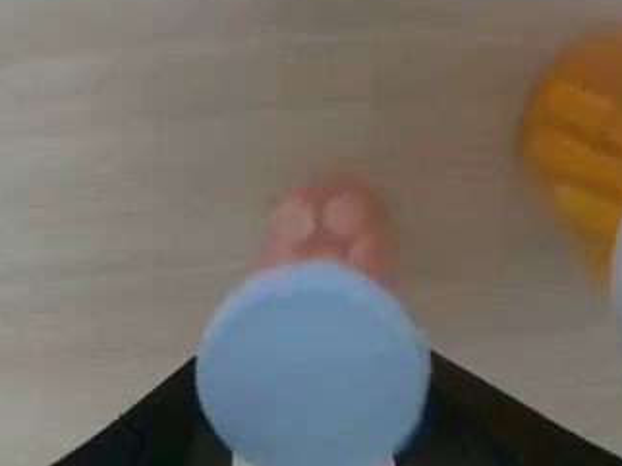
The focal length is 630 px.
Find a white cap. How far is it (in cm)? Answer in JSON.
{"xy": [311, 352], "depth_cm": 7.1}
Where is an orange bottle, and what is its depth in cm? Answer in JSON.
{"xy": [613, 91], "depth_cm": 10.4}
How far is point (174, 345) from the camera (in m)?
0.162
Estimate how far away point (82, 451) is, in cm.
6.7
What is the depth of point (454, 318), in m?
0.143
